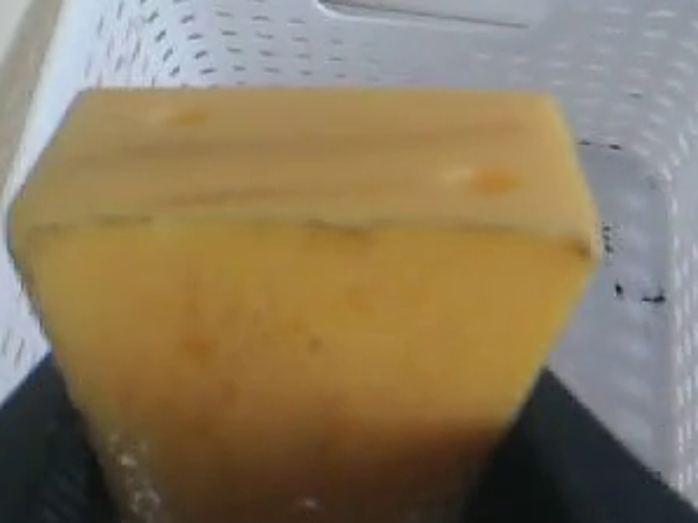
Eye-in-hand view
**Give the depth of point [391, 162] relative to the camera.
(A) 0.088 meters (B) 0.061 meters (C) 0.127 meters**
A

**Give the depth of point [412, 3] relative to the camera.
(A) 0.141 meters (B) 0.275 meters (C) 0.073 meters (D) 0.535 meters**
B

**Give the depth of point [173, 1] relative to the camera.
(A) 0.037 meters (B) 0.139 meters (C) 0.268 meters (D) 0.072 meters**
C

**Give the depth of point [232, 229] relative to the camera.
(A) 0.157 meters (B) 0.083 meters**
B

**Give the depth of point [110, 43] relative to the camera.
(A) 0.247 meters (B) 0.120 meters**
A

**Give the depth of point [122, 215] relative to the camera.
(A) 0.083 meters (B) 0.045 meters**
A

